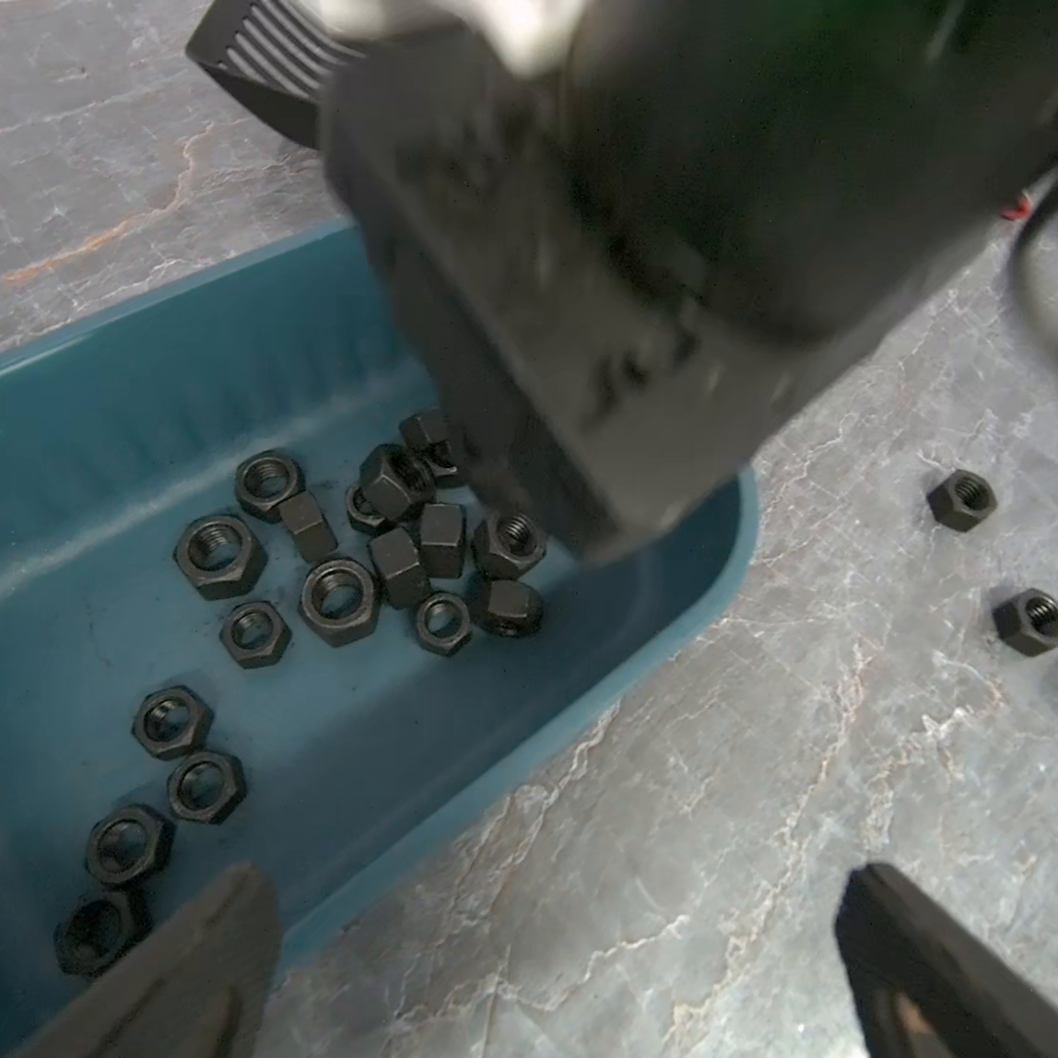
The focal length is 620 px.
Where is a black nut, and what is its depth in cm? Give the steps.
Pixel: (170, 727)
Edge pixels: (145, 700), (198, 747)
Span in the image = √((198 − 145)² + (747 − 700)²) = 71 px
Real span ≈ 2.1 cm
Distance = focal length × real span / span in the image = 620 × 2.1 / 71 = 18.3 cm
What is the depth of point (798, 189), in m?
0.061
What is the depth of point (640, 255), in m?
0.075
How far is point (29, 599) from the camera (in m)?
0.201
